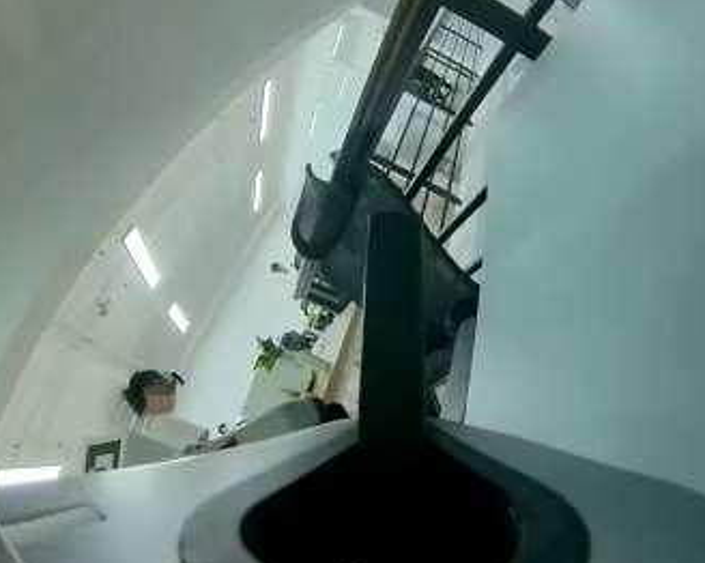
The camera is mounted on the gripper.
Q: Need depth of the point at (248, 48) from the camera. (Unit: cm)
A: About 227.2cm from the camera.
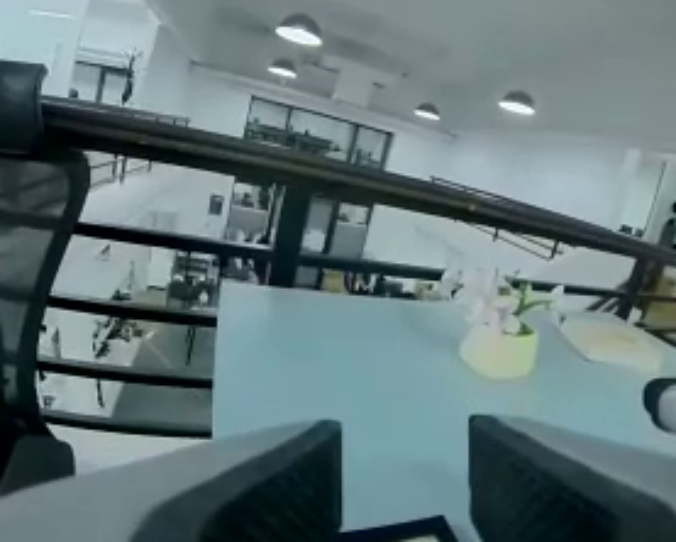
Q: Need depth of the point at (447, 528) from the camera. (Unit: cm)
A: About 26.1cm from the camera.
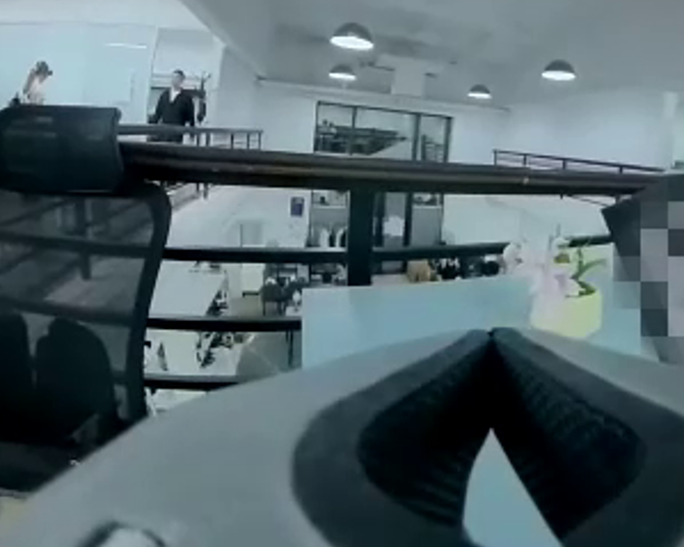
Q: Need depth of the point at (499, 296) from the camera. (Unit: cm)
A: About 66.0cm from the camera.
